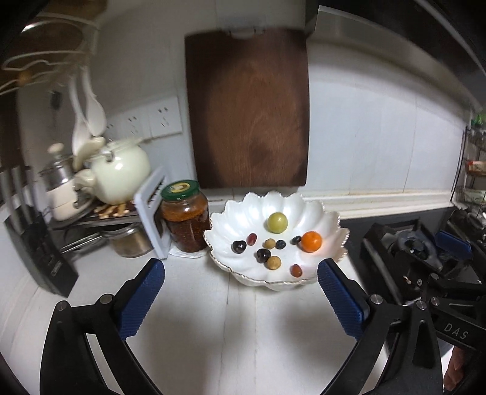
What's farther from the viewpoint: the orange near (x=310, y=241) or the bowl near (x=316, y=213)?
The bowl.

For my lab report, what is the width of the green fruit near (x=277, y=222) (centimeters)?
4.9 cm.

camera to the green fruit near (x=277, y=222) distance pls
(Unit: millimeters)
415 mm.

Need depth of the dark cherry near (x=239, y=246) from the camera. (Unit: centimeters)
37.5 cm.

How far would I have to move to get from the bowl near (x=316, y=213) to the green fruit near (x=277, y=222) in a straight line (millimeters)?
101 mm.

